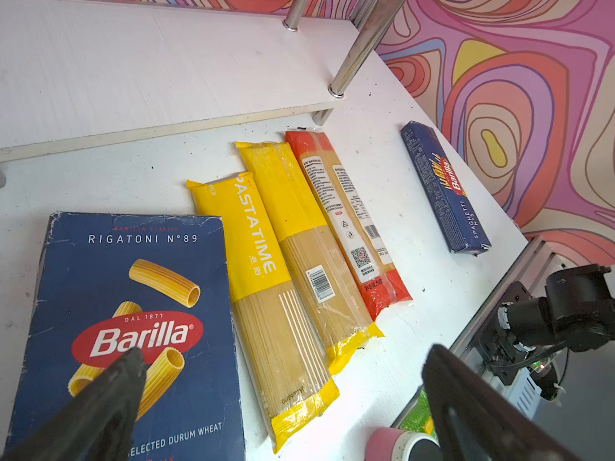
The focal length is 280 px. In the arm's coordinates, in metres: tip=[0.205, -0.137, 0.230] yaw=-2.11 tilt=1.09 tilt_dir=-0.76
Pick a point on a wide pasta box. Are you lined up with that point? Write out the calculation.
Wide pasta box: pixel (133, 286)
Where the gripper would land if lowered vertically: (202, 389)
Gap right in the image ≈ -0.064 m
Gap up in the image ≈ 0.066 m
Image right, in the arm's axes = (cos(yaw), sin(yaw)) = (cos(-2.11), sin(-2.11)) = (-0.513, -0.858)
Image up, in the arm's axes = (-sin(yaw), cos(yaw)) = (0.858, -0.513)
Move = gap right * image right + gap up * image up = -0.064 * (-0.513, -0.858) + 0.066 * (0.858, -0.513) = (0.089, 0.021) m
New position = tip + move = (0.205, -0.137) + (0.089, 0.021) = (0.294, -0.116) m
Distance to move = sqrt(0.089^2 + 0.021^2) = 0.091 m
Lined up (within 0.02 m)? 0.091 >= 0.02, so no
